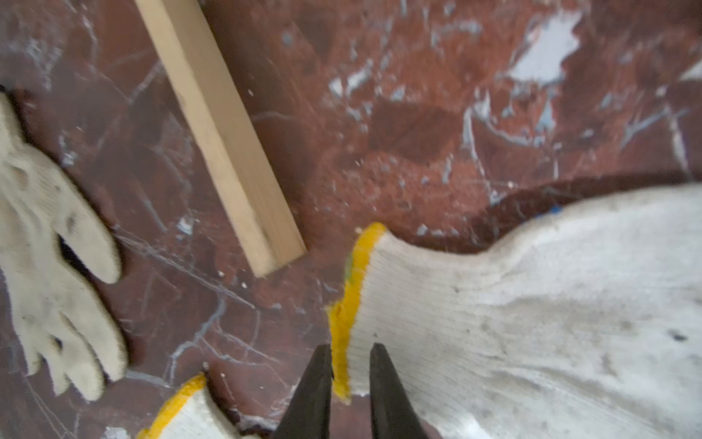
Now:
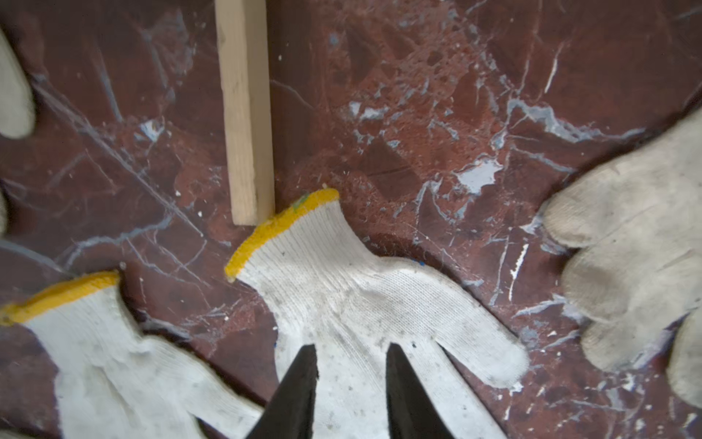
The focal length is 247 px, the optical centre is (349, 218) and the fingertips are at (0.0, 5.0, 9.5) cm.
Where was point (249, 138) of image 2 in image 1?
[235, 177]
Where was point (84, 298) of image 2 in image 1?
[182, 409]
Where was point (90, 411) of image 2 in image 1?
out of view
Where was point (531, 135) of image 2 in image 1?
out of view
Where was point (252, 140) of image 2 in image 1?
[239, 178]
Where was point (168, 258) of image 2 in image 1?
[235, 344]
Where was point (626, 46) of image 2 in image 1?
out of view
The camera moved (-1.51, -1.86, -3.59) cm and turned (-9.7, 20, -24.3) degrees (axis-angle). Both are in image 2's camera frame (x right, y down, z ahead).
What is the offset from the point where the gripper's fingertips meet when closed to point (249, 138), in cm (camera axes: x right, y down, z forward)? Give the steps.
In image 1: (235, 177)
Lens distortion: small
Without the rotation = (235, 177) rotated by (9.7, -20, 24.3) degrees = (144, 34)
Shift in x = 144 − 249 = -105 px
Pixels from centre = 144 − 349 = -205 px
Depth = (focal length × move right − pixels from centre × move ahead) ÷ shift = (247 × (-1.51) − (-205) × (-3.59)) ÷ (-105) = (-372.97 − 735.95) ÷ (-105) = -1108.92 ÷ (-105) = 10.6 cm
Right of the camera ≈ -4.3 cm
Down from the camera ≈ -3.2 cm
From the fingertips = (right, down, depth) − fingertips = (-4.3, -3.2, 10.6) − (0.0, 5.0, 9.5) = (-4.3, -8.2, 1.1) cm
Between the fingers? no
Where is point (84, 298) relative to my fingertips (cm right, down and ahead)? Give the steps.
In image 1: (182, 409)
Lens distortion: small
Without the rotation = (182, 409) rotated by (9.7, -20, 24.3) degrees = (-49, 288)
Shift in x = -49 − 84 = -133 px
Pixels from centre = -49 − 349 = -398 px
Depth = (focal length × move right − pixels from centre × move ahead) ÷ shift = (247 × (-1.51) − (-398) × (-3.59)) ÷ (-133) = (-372.97 − 1428.82) ÷ (-133) = -1801.79 ÷ (-133) = 13.5 cm
Right of the camera ≈ -14.6 cm
Down from the camera ≈ 4.1 cm
From the fingertips = (right, down, depth) − fingertips = (-14.6, 4.1, 13.5) − (0.0, 5.0, 9.5) = (-14.6, -0.9, 4.0) cm
Between the fingers? no
